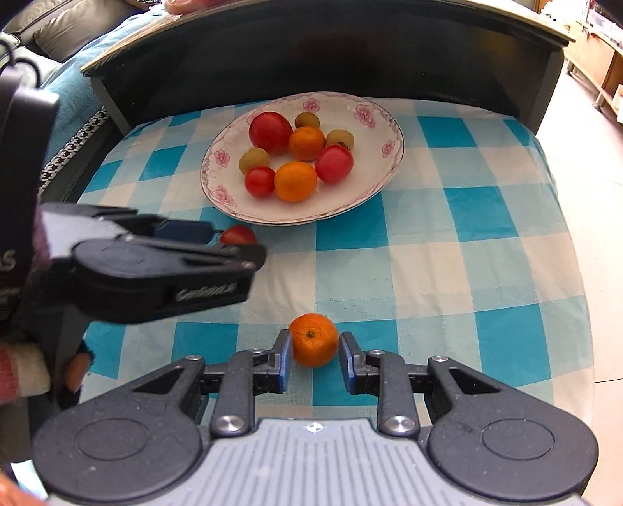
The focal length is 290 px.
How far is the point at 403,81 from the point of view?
0.266 metres

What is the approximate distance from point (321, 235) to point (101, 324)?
0.715 feet

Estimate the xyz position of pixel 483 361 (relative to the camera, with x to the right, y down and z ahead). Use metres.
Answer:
(0.109, 0.058, 0.157)

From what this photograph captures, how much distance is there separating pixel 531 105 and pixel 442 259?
0.847ft

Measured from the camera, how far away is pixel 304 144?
23.5cm

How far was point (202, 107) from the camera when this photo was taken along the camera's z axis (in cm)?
33.7

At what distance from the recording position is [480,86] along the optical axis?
0.240 metres

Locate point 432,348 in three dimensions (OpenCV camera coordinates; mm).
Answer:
(76, 50, 170)

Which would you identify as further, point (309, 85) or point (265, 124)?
point (309, 85)

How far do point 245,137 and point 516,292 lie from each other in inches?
11.05

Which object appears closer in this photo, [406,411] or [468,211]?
[406,411]

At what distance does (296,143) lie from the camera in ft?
0.777

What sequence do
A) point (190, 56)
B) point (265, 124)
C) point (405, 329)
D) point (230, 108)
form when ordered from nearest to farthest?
1. point (405, 329)
2. point (265, 124)
3. point (190, 56)
4. point (230, 108)

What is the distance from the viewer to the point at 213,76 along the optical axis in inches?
11.42

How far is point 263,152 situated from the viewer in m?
0.239

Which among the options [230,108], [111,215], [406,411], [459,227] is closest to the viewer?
[406,411]

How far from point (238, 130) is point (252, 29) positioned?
12.4cm

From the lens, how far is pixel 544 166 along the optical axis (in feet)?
0.699

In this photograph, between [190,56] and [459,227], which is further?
[190,56]

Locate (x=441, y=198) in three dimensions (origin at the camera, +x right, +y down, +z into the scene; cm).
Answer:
(10.5, -5.9, 21.8)

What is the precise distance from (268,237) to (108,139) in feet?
1.397

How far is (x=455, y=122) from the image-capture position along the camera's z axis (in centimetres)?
26.0

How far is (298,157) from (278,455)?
240 millimetres
